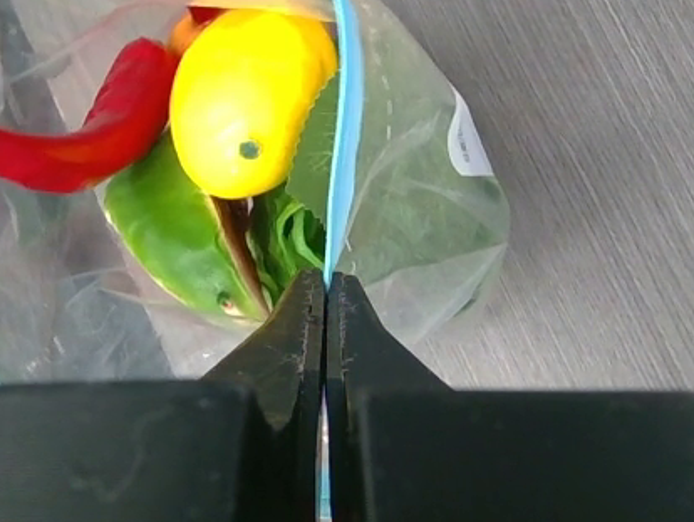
Operator: what's the gap in depth from the spot at pixel <238, 247> to the spot at pixel <654, 66>
(in m) Roughly is fine. Format: JSON
Robot: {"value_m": 0.13}
Operator: What depth does the camera see the spot at pixel <334, 224> at in m? Roughly is fine. Format: JSON
Robot: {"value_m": 0.13}
Operator: From the camera, how far is the spot at pixel <607, 381> in m? Roughly is fine. Format: JSON
Robot: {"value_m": 0.37}
